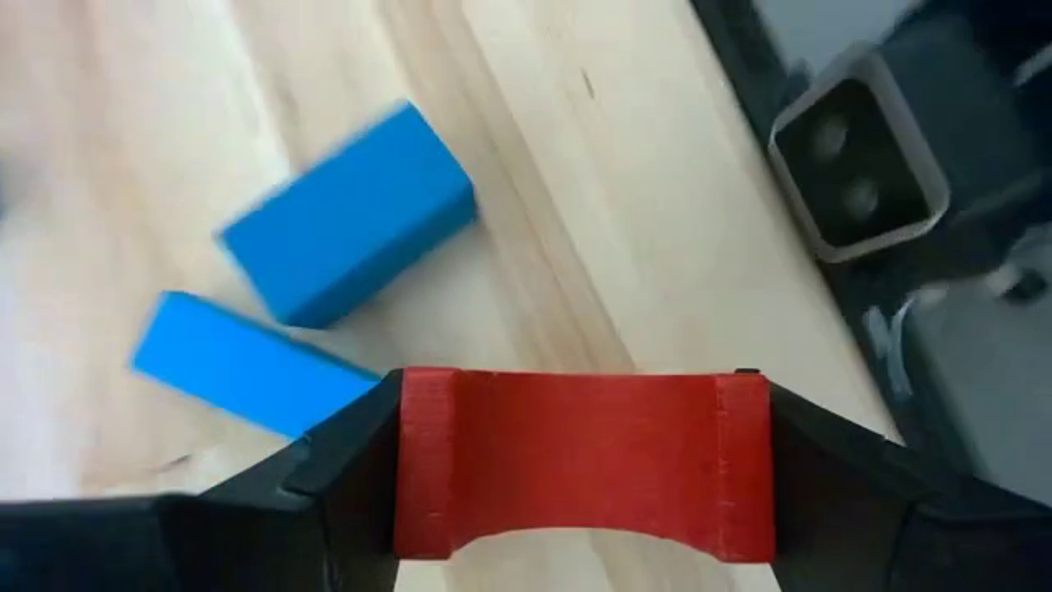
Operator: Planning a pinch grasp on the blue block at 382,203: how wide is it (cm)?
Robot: 3.5
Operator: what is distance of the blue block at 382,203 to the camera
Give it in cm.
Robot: 13.6
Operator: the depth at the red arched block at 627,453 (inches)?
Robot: 3.5
